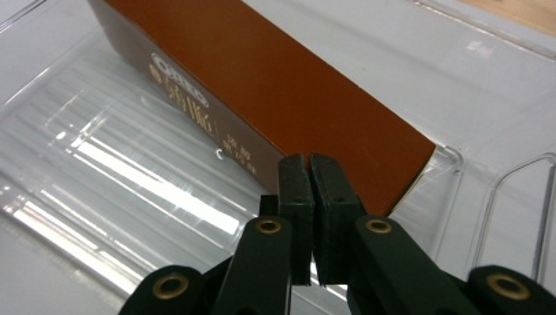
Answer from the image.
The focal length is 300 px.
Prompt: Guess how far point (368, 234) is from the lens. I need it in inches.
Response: Approximately 2.6 inches.

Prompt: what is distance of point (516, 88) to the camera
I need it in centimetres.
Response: The camera is 21.2 centimetres from point (516, 88).

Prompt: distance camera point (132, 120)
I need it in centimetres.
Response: Close to 17.6 centimetres.

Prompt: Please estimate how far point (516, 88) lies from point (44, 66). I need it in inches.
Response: It's about 12.5 inches.

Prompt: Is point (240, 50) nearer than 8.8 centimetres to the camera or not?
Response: No.

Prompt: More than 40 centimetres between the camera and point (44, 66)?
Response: No.

